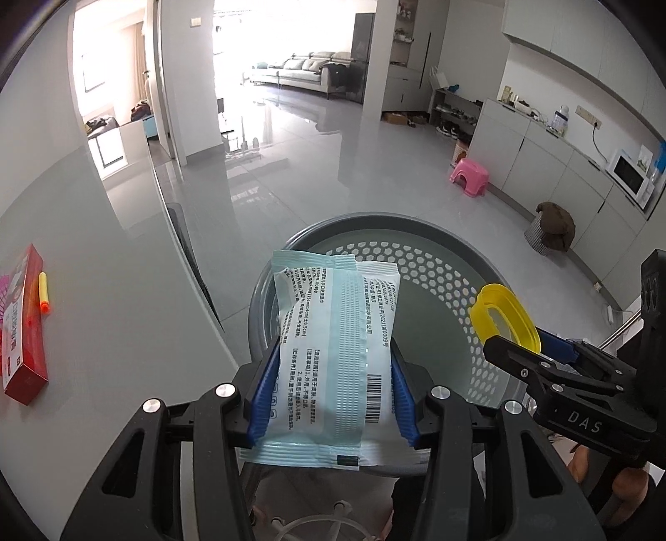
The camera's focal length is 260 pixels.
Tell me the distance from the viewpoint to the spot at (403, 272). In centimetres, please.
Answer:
About 33 cm from the camera.
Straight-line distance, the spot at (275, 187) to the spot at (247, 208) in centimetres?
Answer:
The distance is about 28 cm.
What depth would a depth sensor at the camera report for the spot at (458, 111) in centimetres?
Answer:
Roughly 283 cm from the viewpoint.
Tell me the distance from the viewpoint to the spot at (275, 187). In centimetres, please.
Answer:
Somewhere near 161 cm.
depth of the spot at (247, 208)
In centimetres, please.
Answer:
Looks like 145 cm.
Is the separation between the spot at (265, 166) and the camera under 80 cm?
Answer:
No
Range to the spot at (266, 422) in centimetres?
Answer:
Maybe 8 cm.
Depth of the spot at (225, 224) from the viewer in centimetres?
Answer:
It's about 135 cm away.
